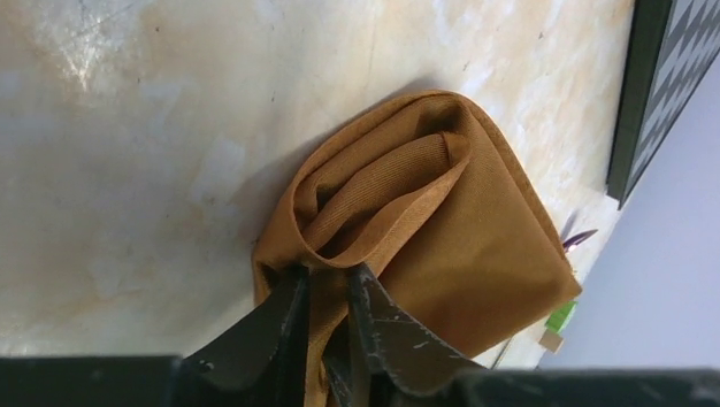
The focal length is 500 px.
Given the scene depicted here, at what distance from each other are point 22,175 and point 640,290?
2.945 ft

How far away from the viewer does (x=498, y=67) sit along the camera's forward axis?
0.684 ft

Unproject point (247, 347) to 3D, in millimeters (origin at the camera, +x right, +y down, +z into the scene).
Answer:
(-19, 24, 82)

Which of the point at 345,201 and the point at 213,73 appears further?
the point at 345,201

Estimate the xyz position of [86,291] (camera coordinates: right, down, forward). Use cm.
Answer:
(-5.8, 1.9, 10.1)

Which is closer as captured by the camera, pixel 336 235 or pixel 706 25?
pixel 336 235

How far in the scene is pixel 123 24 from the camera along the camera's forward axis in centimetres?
8.4

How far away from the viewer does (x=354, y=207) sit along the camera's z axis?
0.488 ft

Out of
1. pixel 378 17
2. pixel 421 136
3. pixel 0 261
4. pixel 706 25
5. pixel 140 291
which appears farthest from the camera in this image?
pixel 706 25

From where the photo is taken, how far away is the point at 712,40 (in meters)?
0.496

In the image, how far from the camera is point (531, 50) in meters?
0.226

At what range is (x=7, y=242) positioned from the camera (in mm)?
84

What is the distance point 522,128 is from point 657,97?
0.215 m

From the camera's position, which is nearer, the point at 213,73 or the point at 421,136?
the point at 213,73

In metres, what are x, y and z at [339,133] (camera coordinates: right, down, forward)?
(-0.006, -0.020, 0.141)

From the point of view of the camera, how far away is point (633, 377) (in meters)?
0.034

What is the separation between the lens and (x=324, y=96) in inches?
5.22

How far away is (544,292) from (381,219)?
2.90 inches

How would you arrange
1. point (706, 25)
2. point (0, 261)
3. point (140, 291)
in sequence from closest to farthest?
point (0, 261), point (140, 291), point (706, 25)

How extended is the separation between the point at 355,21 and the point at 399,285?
0.303ft

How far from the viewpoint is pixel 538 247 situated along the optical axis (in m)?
0.181

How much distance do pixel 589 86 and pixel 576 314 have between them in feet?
2.100

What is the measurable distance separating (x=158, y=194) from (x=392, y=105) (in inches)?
3.07
